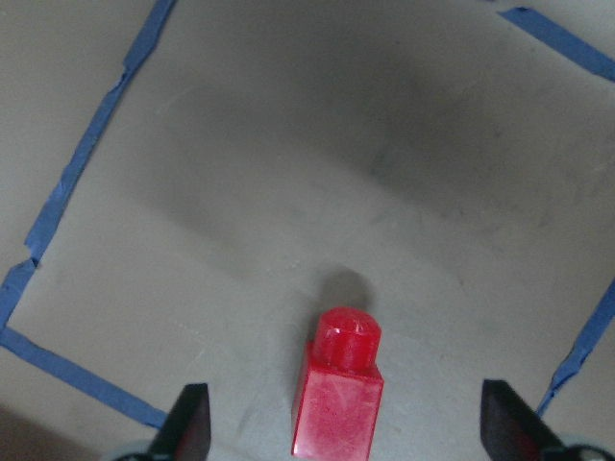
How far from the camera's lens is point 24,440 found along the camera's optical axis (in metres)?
0.203

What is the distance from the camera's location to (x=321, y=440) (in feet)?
0.574

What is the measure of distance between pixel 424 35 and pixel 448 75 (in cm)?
2.0

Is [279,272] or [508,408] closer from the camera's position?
[508,408]

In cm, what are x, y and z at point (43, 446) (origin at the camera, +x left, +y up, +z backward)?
(12.2, -9.9, -20.4)

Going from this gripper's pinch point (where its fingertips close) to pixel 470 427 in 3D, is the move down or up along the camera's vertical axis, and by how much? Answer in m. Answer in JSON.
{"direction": "down", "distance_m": 0.036}

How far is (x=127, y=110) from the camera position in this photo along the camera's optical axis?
19.2cm

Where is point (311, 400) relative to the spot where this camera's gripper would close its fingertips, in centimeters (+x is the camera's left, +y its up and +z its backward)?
(1.1, -0.8, -1.3)

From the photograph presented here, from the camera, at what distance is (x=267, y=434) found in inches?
8.17

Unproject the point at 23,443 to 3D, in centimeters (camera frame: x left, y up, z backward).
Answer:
(13.1, -9.8, -20.3)

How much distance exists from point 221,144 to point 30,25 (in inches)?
3.70

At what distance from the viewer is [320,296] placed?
0.202m

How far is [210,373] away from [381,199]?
0.363 feet

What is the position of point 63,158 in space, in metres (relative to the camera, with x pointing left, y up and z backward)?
(0.106, 0.031, -0.193)

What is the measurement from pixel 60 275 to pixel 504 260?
199 millimetres

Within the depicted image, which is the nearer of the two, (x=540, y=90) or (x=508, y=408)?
(x=508, y=408)

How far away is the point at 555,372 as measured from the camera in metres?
0.210

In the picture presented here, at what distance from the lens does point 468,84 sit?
0.645 ft

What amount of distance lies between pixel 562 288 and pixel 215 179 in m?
0.166

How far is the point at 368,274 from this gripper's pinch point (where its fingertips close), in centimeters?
5.9

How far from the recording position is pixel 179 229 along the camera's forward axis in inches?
7.77

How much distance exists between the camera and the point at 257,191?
19.7cm

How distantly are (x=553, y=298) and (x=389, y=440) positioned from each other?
0.101m

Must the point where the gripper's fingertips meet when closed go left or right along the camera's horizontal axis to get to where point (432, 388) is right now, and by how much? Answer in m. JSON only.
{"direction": "right", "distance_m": 0.046}
